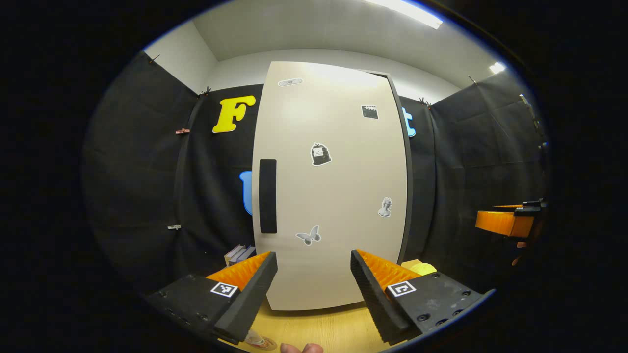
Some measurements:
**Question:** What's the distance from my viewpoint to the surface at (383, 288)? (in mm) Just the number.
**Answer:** 71

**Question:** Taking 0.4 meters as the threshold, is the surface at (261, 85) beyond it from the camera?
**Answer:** Yes.

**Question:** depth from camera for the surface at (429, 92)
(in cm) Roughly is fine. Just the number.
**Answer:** 93

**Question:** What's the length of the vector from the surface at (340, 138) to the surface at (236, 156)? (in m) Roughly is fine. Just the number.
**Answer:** 0.71

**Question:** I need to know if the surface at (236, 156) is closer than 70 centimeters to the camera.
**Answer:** No.

